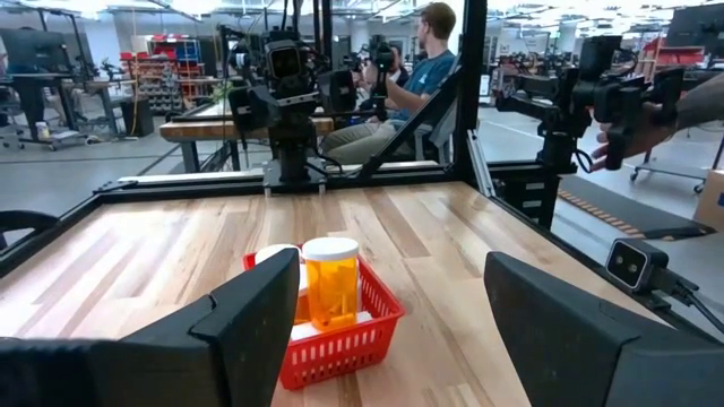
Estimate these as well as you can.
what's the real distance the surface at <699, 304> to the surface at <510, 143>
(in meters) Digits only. 4.351
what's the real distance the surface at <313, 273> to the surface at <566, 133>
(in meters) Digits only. 0.774
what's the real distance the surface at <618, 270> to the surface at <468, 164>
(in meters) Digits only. 0.423
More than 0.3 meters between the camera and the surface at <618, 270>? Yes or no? yes
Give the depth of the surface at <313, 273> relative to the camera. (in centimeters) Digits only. 28.2
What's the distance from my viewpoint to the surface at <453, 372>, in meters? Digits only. 0.308
